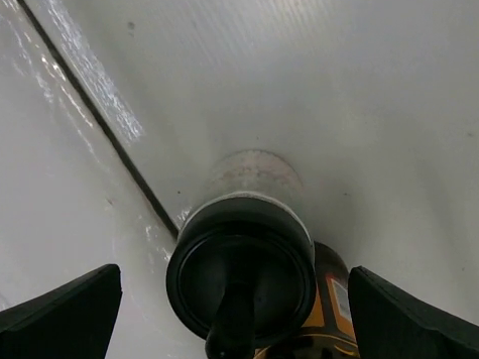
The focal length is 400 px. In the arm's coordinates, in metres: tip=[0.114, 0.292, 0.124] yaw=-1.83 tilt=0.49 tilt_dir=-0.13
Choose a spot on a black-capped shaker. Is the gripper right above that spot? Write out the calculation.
Black-capped shaker: pixel (241, 277)
Where the gripper would land: (233, 269)
Gap right in the picture ≈ 0.003 m
Gap up in the picture ≈ -0.004 m
Picture right, in the arm's axes = (cos(yaw), sin(yaw)) = (cos(-1.83), sin(-1.83)) = (-0.256, -0.967)
Picture up, in the arm's axes = (-sin(yaw), cos(yaw)) = (0.967, -0.256)
Move = gap right × picture right + gap up × picture up = 0.003 × (-0.256, -0.967) + (-0.004) × (0.967, -0.256) = (-0.005, -0.002) m
Target = tip + move = (0.114, 0.292) + (-0.005, -0.002) = (0.109, 0.290) m
Distance to move = √((-0.005)² + (-0.002)²) = 0.005 m
Lined up (within 0.02 m)? 0.005 < 0.02, so yes
